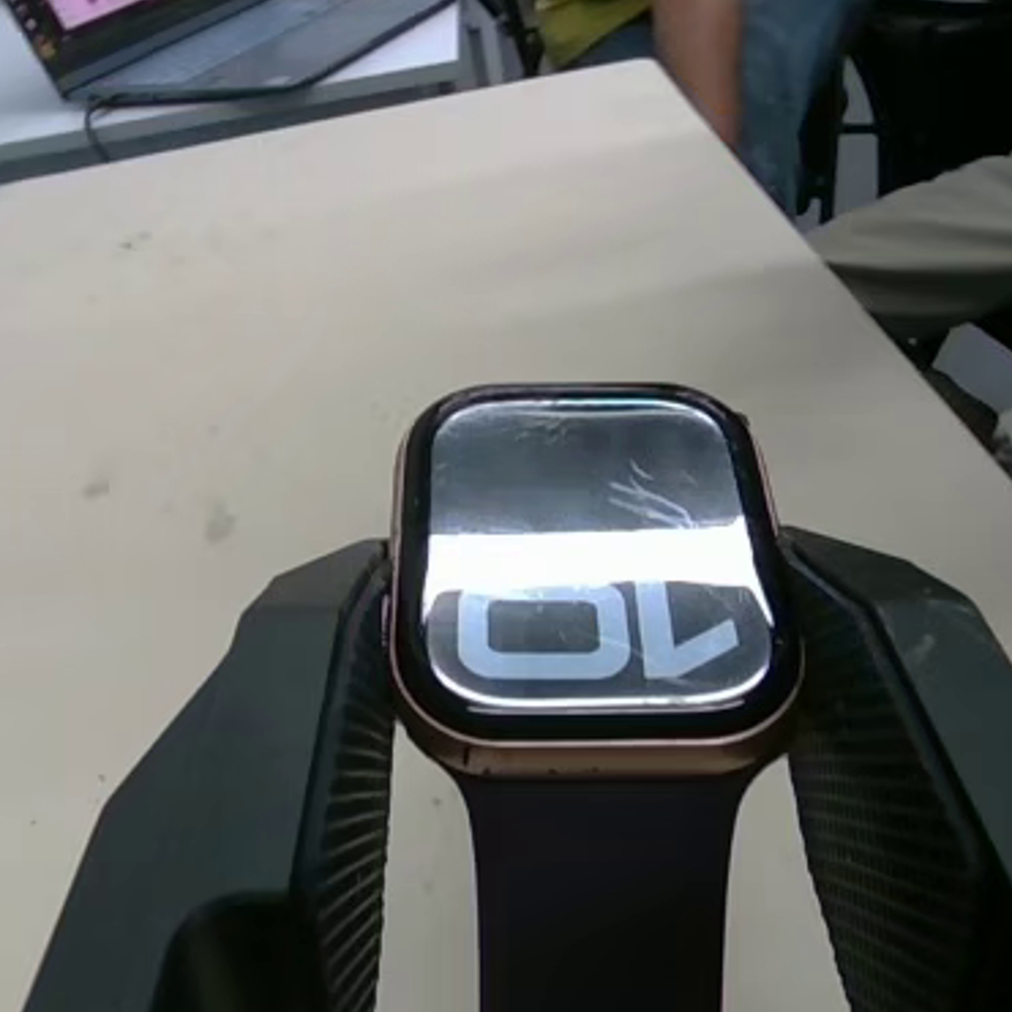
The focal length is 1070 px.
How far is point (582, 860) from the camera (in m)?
0.089
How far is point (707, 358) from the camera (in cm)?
33.8
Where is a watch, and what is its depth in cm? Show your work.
Location: (596, 647)
Edge pixels: (429, 754), (781, 754)
Span in pixels = 781 - 429 = 352 px
Physical span ≈ 2.8 cm
Distance = focal length · physical span / span in pixels = 1070 · 2.8 / 352 = 8.5 cm
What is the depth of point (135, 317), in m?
0.437
